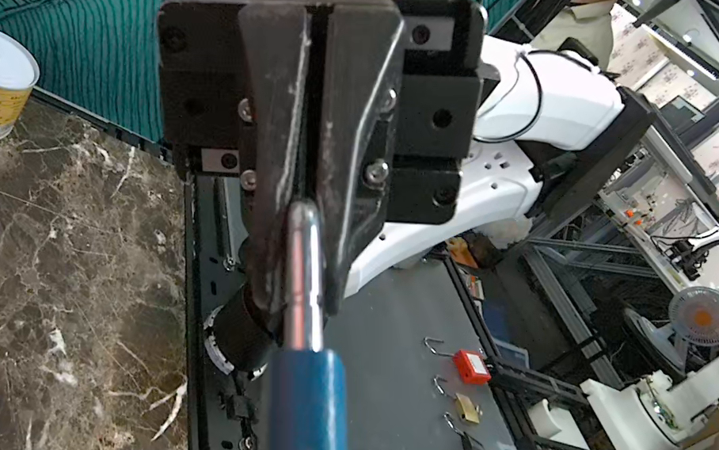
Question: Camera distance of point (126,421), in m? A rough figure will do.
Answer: approx. 0.39m

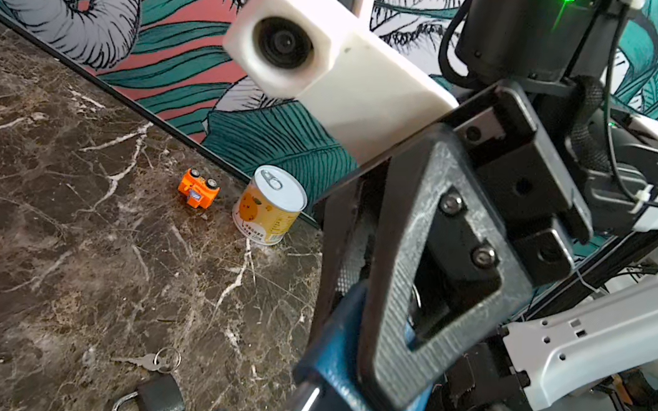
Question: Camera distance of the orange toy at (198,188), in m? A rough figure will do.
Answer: approx. 0.51m

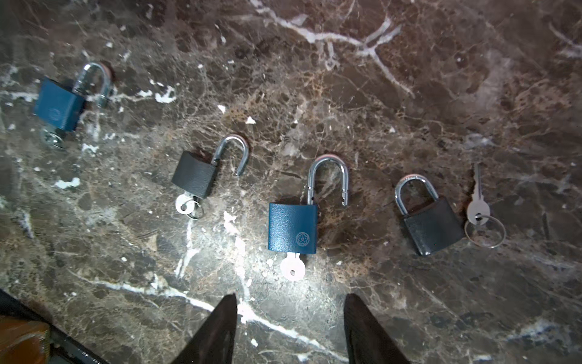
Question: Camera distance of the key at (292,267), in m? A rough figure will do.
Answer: approx. 0.16m

